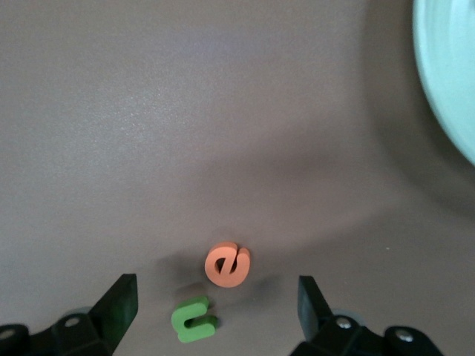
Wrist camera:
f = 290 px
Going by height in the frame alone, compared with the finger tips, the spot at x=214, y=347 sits lower.
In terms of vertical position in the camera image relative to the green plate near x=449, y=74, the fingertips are further down.
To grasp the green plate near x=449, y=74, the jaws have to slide right.
